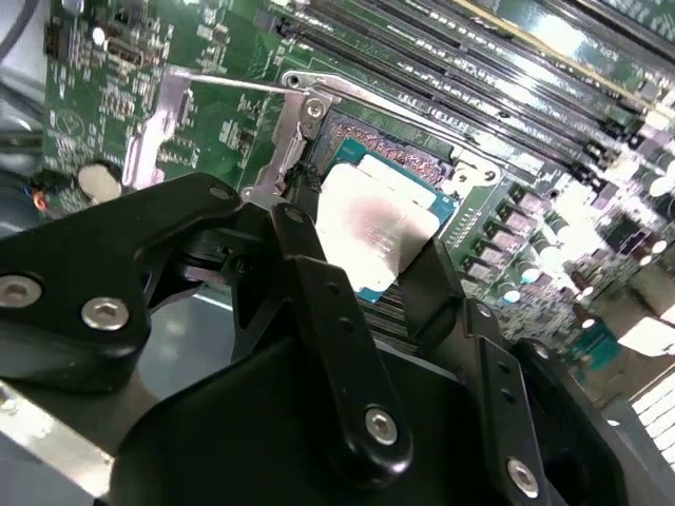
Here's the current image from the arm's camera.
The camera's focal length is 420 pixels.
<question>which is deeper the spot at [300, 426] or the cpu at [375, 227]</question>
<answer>cpu at [375, 227]</answer>
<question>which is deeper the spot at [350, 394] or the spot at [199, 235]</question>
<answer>spot at [199, 235]</answer>
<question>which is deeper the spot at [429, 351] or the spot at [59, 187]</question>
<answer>spot at [59, 187]</answer>
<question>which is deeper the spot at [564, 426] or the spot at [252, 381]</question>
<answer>spot at [564, 426]</answer>
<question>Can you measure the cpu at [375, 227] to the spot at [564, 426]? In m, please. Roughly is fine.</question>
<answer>0.08</answer>
